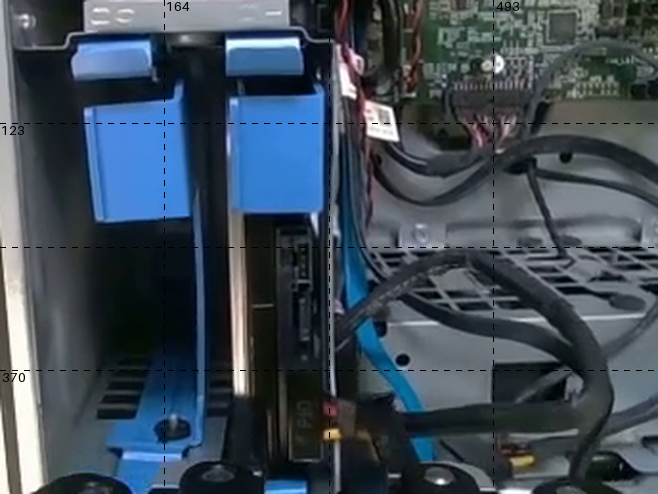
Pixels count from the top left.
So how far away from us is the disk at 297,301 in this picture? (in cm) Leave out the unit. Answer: 17.9
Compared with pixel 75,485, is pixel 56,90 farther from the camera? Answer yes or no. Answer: Yes
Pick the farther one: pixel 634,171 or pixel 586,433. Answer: pixel 634,171
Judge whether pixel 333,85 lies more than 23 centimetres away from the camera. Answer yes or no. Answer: No
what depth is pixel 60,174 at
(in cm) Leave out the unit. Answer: 18.5
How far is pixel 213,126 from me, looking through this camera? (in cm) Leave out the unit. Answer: 17.8
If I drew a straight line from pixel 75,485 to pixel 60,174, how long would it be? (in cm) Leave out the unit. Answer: 9.8
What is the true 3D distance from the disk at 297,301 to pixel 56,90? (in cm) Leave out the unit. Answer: 7.5
